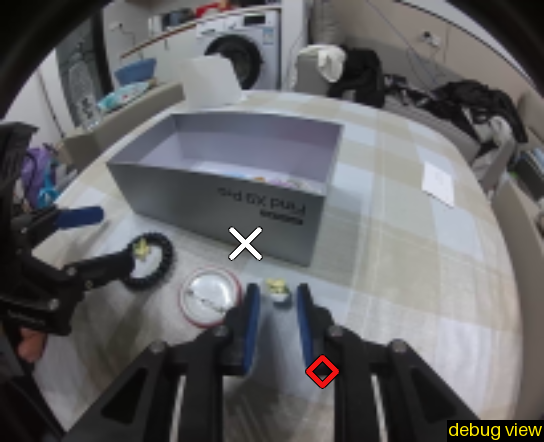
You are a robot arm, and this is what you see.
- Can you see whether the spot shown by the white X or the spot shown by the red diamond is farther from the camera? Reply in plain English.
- The spot shown by the white X, I'd say.
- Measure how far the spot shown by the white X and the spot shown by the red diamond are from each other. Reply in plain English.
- The distance is about 9.9 centimetres.
